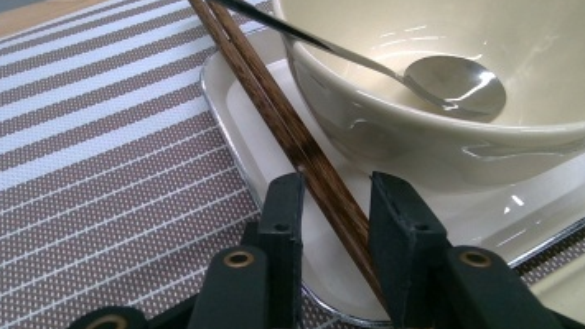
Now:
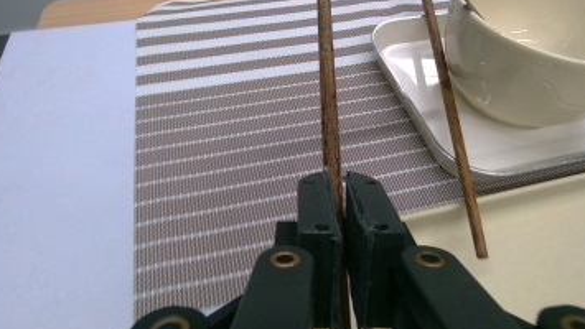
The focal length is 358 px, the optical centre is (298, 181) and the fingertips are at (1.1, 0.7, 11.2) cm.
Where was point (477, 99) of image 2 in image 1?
[366, 165]
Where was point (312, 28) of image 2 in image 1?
[119, 71]
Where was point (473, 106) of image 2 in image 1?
[362, 170]
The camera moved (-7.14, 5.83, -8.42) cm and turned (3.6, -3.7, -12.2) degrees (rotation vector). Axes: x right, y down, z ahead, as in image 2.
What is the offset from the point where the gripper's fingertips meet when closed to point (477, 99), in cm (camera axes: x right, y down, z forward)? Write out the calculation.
Same point in image 1: (366, 165)
Lens distortion: small
Without the rotation = (366, 165) rotated by (-3.6, 3.7, 12.2) degrees = (390, 205)
Parallax in y = 205 - 99 = 106 px
Pixels from centre = 205 - 181 = 24 px
Depth = (focal length × move down - pixels from centre × move ahead) / parallax = (358 × 5.83 - 24 × (-8.42)) / 106 = (2087.14 - (-202.08)) / 106 = 2289.22 / 106 = 21.6 cm
Right of the camera = (x - centre x) × depth / focal length = (477 - 298) × 21.6 / 358 = 10.8 cm
Down from the camera = (y - centre y) × depth / focal length = (99 - 181) × 21.6 / 358 = -4.9 cm
From the fingertips = (right, down, depth) - fingertips = (10.8, -4.9, 21.6) - (1.1, 0.7, 11.2) = (9.7, -5.6, 10.4) cm
Between the fingers? no
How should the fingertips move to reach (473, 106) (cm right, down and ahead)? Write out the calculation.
Same point in image 1: (362, 170)
Lens distortion: small
Without the rotation = (362, 170) rotated by (-3.6, 3.7, 12.2) degrees = (385, 209)
Parallax in y = 209 - 106 = 103 px
Pixels from centre = 209 - 181 = 28 px
Depth = (focal length × move down - pixels from centre × move ahead) / parallax = (358 × 5.83 - 28 × (-8.42)) / 103 = (2087.14 - (-235.76)) / 103 = 2322.9 / 103 = 22.6 cm
Right of the camera = (x - centre x) × depth / focal length = (473 - 298) × 22.6 / 358 = 11.0 cm
Down from the camera = (y - centre y) × depth / focal length = (106 - 181) × 22.6 / 358 = -4.7 cm
From the fingertips = (right, down, depth) - fingertips = (11.0, -4.7, 22.6) - (1.1, 0.7, 11.2) = (9.9, -5.4, 11.4) cm
Between the fingers? no
